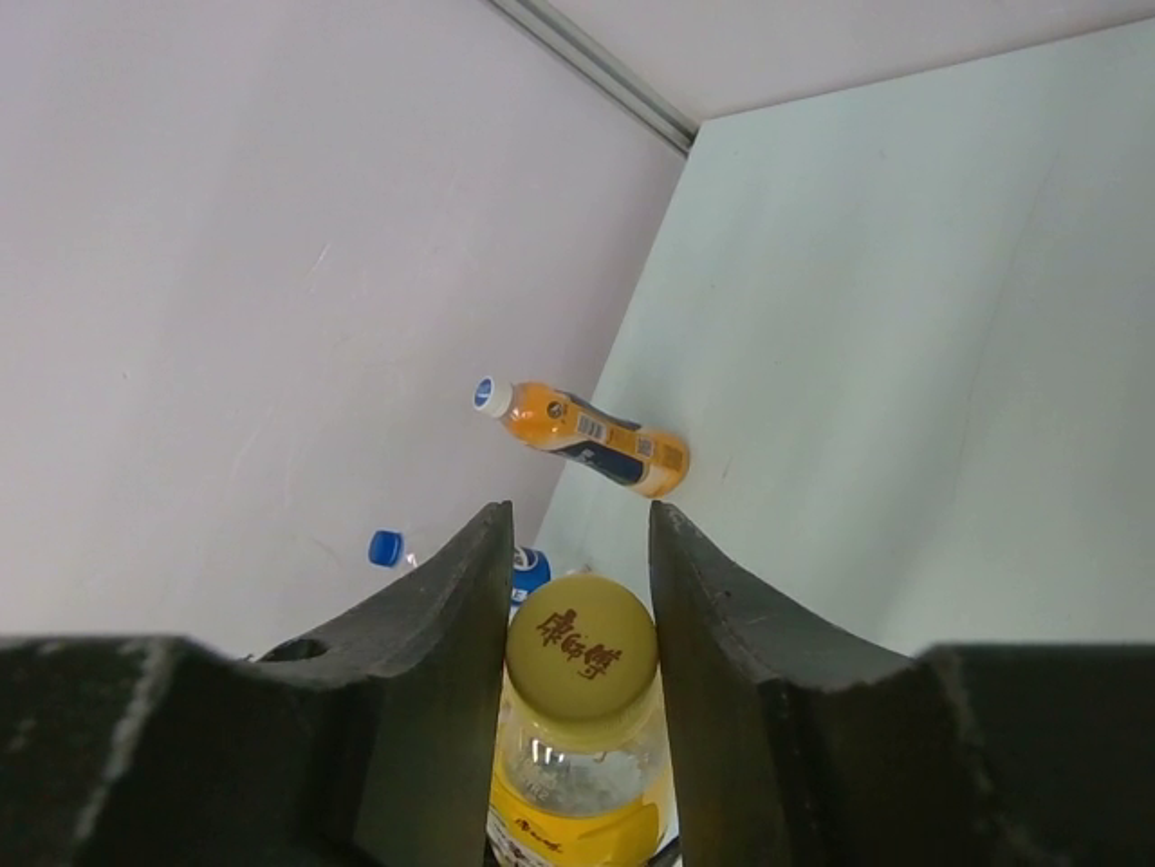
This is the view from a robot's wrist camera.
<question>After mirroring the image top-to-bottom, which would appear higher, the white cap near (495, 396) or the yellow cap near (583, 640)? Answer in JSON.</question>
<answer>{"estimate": "the yellow cap"}</answer>
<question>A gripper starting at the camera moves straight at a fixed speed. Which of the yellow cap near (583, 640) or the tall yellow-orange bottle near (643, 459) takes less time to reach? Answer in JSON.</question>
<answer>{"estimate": "the yellow cap"}</answer>
